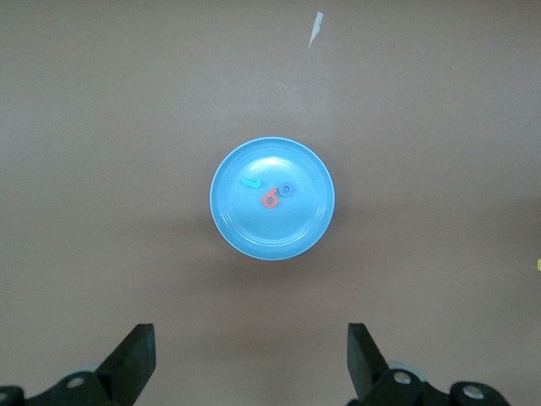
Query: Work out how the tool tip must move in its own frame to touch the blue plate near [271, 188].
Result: Right 0.3 inches, up 2.3 inches, forward 14.8 inches
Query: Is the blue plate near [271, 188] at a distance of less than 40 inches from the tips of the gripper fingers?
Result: Yep
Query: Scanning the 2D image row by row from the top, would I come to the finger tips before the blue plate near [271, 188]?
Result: Nope
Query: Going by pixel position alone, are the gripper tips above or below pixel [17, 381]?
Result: Above
